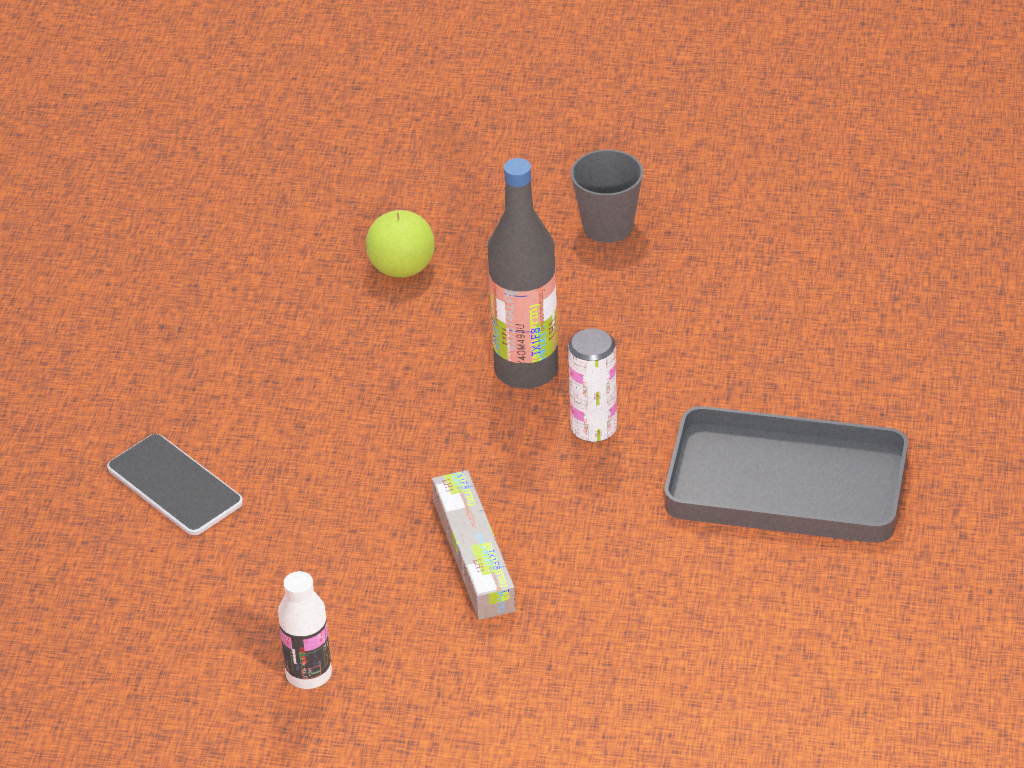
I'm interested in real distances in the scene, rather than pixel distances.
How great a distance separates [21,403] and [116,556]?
0.288 meters

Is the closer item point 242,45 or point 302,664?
point 302,664

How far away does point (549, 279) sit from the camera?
3.614 metres

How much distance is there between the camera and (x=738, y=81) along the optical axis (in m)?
4.122

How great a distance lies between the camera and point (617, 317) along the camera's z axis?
12.440 ft

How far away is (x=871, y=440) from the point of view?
3610 millimetres

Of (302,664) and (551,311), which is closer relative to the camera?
(302,664)

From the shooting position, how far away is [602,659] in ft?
11.118

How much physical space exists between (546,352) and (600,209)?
0.825 ft

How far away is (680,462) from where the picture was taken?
360.1 cm

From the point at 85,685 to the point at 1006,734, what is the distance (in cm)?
97.3

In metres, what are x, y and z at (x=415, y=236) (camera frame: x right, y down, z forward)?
(-0.116, -0.177, 3.812)

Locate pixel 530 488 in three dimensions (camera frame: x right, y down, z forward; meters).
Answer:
(0.021, 0.118, 3.584)

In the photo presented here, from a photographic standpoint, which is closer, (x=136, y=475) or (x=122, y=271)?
(x=136, y=475)

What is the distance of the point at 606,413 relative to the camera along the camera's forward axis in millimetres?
3605

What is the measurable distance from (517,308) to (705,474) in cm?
28.6

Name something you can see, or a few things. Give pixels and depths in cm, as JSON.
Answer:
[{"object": "cup", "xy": [607, 193], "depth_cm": 392.1}, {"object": "bottle", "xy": [522, 287], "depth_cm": 360.0}]

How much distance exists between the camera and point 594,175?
12.807ft
